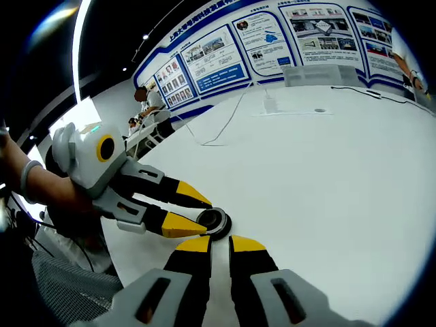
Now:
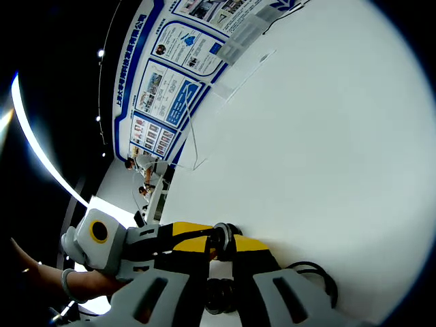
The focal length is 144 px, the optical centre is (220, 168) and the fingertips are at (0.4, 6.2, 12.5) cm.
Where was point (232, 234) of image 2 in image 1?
[227, 225]
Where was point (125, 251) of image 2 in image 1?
[114, 179]
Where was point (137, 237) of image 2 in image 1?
[135, 172]
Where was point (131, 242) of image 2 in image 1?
[125, 173]
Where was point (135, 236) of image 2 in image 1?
[133, 170]
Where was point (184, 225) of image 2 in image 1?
[189, 188]
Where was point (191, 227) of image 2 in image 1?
[194, 193]
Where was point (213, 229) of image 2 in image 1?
[212, 209]
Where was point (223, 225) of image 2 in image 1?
[222, 212]
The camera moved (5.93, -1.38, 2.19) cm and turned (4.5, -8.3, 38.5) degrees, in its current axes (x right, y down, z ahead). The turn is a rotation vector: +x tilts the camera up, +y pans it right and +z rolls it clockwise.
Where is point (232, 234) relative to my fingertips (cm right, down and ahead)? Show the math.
Same point in image 1: (227, 225)
Lens distortion: small
With the camera's turn undone = (227, 225) rotated by (-4.5, 8.3, -38.5) degrees = (288, 215)
Parallax in x = 288 − 232 = 56 px
Pixels from centre = 288 − 220 = 68 px
Depth = (focal length × move right − pixels from centre × move ahead) ÷ parallax = (144 × 5.93 − 68 × 2.19) ÷ 56 = (853.92 − 148.92) ÷ 56 = 705 ÷ 56 = 12.6 cm
Right of the camera ≈ 1.1 cm
Down from the camera ≈ 6.3 cm
Offset = (right, down, depth) − fingertips = (1.1, 6.3, 12.6) − (0.4, 6.2, 12.5) = (0.7, 0.1, 0.1) cm
Between the fingers? yes
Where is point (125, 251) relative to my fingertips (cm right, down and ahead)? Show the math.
Same point in image 1: (114, 179)
Lens distortion: too large to triangulate
Estimated depth ≈ 13.1 cm
Right of the camera ≈ -12.2 cm
Down from the camera ≈ 10.6 cm
Offset = (right, down, depth) − fingertips = (-12.2, 10.6, 13.1) − (0.4, 6.2, 12.5) = (-12.6, 4.4, 0.6) cm
Between the fingers? no
